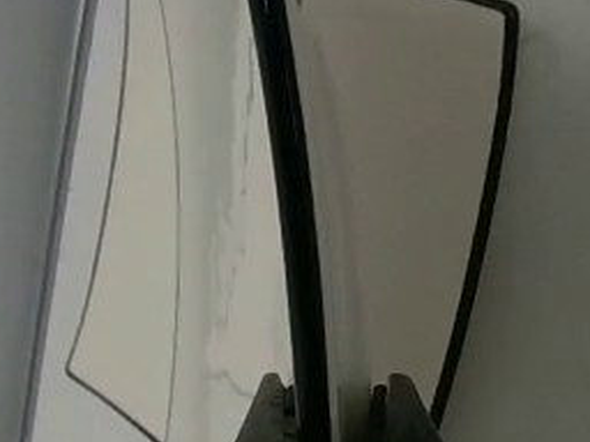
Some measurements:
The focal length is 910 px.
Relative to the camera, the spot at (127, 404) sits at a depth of 0.39 meters.
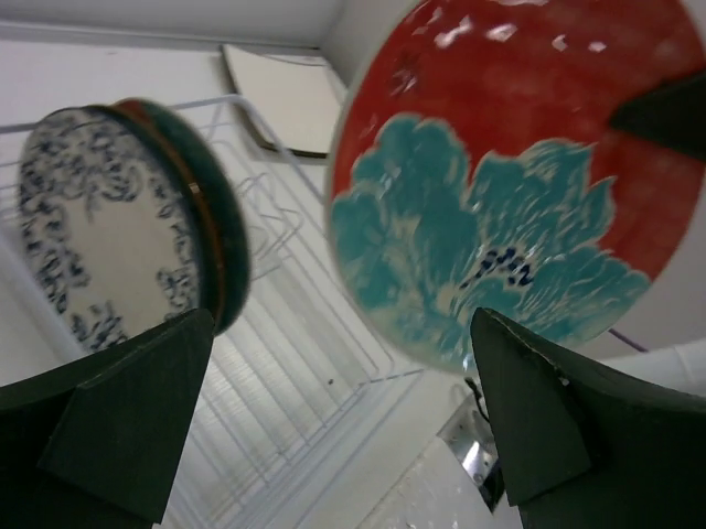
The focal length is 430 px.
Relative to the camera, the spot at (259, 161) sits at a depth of 0.65 meters.
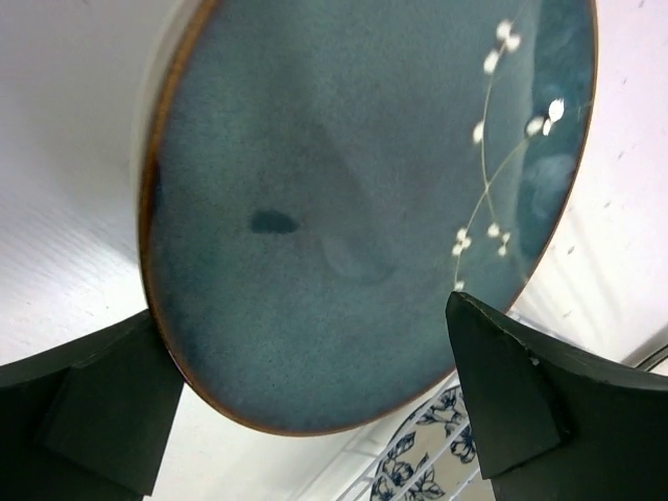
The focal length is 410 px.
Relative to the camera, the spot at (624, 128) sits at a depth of 0.28 meters.
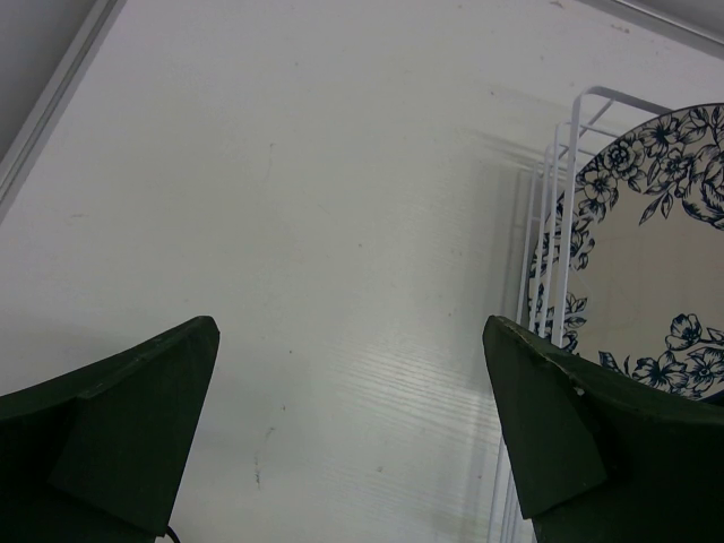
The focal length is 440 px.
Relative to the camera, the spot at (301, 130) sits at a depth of 0.41 meters.
